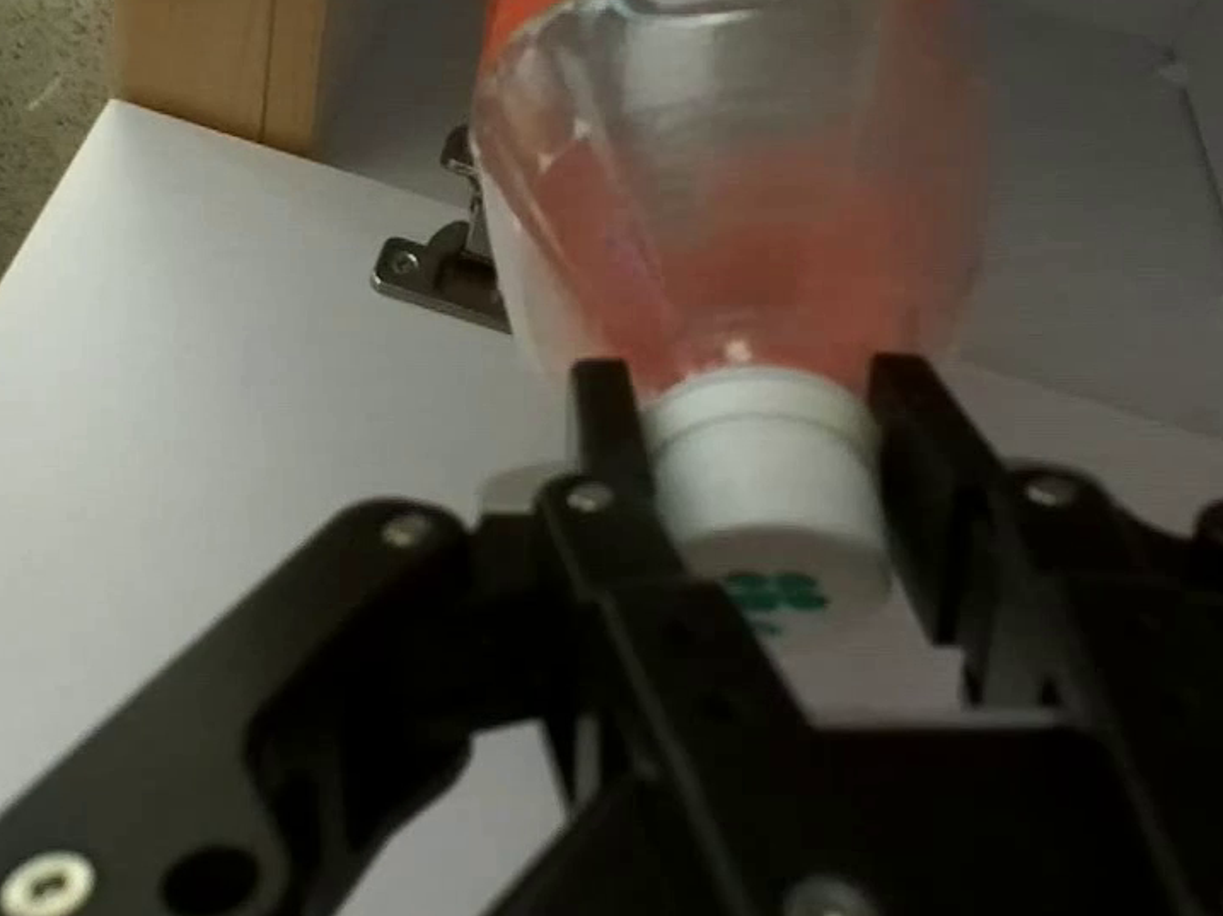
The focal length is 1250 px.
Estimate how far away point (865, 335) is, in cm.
17.2
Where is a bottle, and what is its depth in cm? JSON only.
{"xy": [724, 106], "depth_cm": 17.9}
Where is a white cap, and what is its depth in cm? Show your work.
Position in the image: (763, 439)
Endpoints: (751, 367), (795, 635)
Size in pixels = √((795 − 751)² + (635 − 367)²) = 272 px
True size ≈ 3.4 cm
Distance = focal length × true size ÷ size in pixels = 1250 × 3.4 ÷ 272 = 15.6 cm
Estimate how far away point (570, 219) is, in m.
0.183
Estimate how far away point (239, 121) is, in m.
0.416
